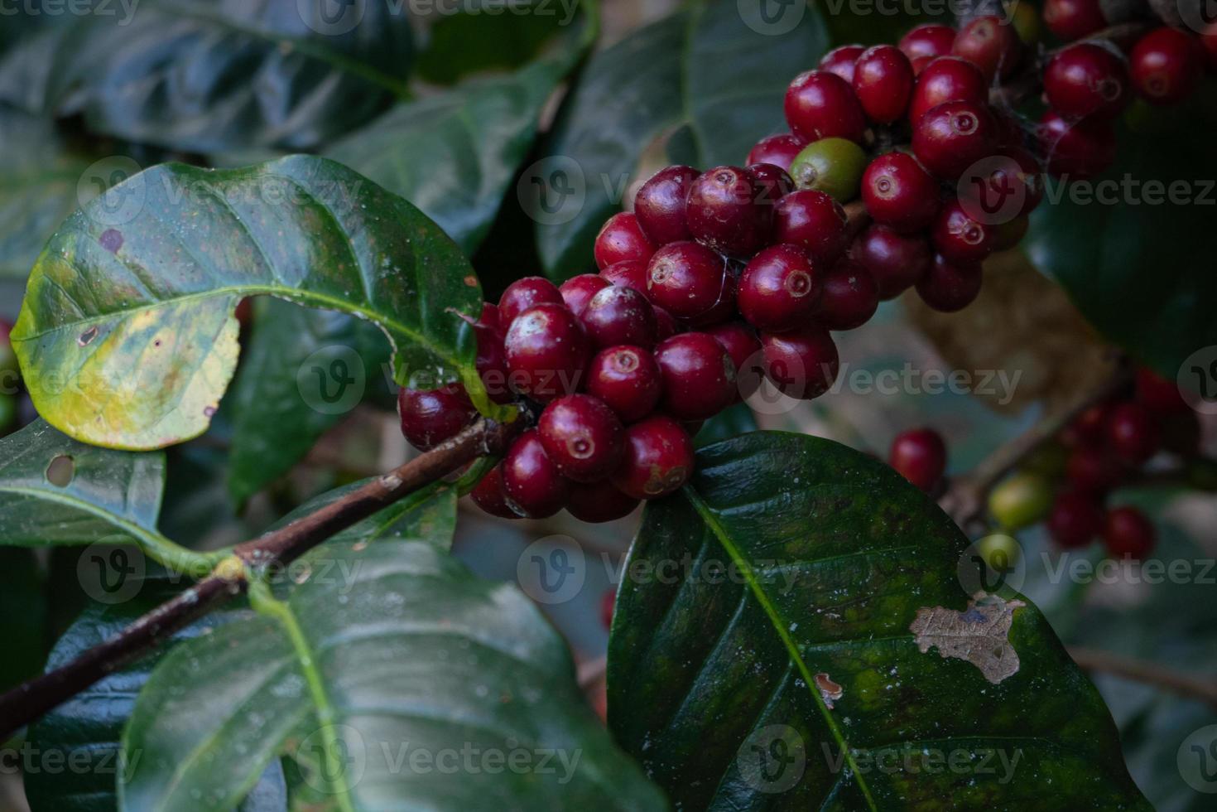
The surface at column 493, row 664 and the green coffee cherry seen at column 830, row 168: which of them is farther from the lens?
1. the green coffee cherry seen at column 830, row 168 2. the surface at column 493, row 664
1
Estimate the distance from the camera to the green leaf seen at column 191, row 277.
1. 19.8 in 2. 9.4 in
2
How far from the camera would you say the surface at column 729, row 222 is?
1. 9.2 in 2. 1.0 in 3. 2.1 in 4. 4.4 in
1
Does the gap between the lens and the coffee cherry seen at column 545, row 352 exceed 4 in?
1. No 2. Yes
2
